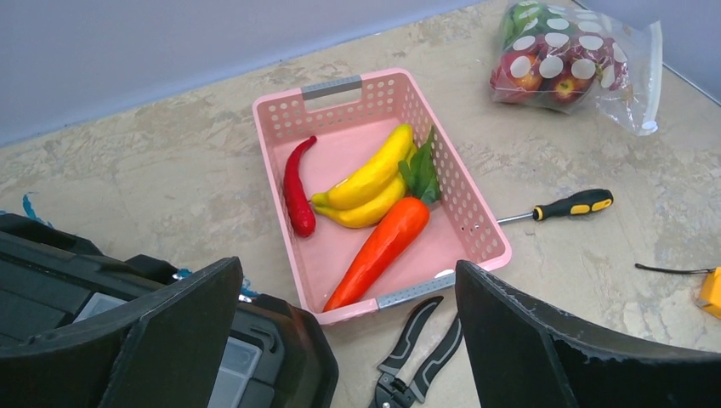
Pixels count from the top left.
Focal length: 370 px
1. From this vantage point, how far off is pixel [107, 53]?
510 mm.
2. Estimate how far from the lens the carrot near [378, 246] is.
407 mm.
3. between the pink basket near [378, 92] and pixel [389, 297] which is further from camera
The pink basket near [378, 92].
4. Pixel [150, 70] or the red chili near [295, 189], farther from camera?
Pixel [150, 70].
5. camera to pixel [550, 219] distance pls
474 mm.
